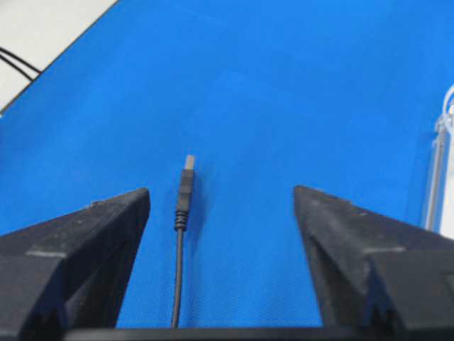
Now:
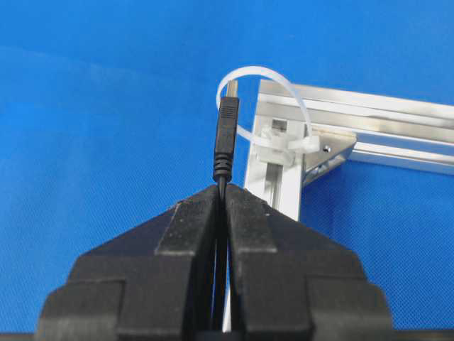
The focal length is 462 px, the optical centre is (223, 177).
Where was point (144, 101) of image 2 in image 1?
[346, 104]
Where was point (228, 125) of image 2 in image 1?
moved
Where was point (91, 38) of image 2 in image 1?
[302, 46]
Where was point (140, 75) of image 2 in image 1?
[343, 83]
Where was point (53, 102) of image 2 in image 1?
[270, 87]
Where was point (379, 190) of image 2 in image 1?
out of view
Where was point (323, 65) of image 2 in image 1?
out of view
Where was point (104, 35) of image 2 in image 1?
[313, 46]
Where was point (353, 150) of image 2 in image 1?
out of view
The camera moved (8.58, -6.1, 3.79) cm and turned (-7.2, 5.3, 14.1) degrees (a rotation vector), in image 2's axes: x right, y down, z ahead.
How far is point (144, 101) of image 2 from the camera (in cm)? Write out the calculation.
Same point in image 1: (346, 104)
Lens distortion: small
Corrected for the turn = (346, 104) rotated by (7.2, -5.3, -14.1) degrees = (276, 22)
Parallax in x = 276 - 144 = 132 px
Pixels from centre = 276 - 223 = 53 px
Depth = (focal length * move right - pixels from centre * move ahead) / parallax = (462 * 8.58 - 53 * 3.79) / 132 = (3963.96 - 200.87) / 132 = 3763.09 / 132 = 28.5 cm
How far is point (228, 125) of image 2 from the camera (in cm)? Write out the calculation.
Same point in image 1: it moved, so can't triangulate
Depth ≈ 15.2 cm
